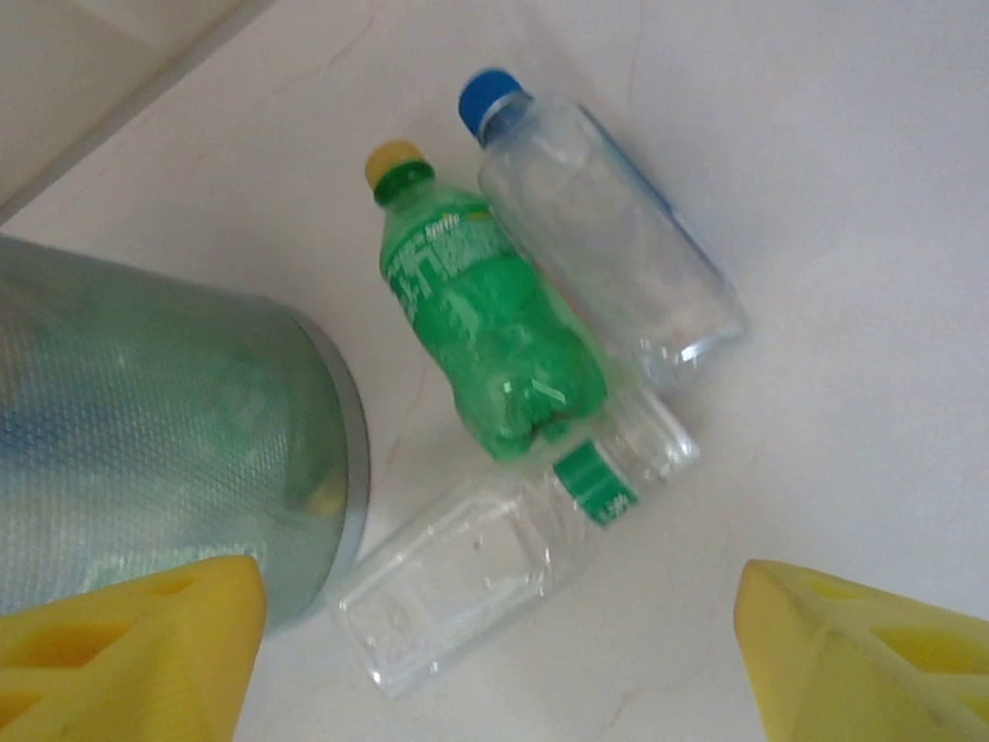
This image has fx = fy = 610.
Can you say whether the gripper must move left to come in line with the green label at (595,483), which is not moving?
Nope
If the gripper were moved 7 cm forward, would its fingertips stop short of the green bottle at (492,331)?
Yep
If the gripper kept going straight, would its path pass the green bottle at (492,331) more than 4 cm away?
Nope
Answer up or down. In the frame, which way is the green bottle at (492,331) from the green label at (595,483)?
up
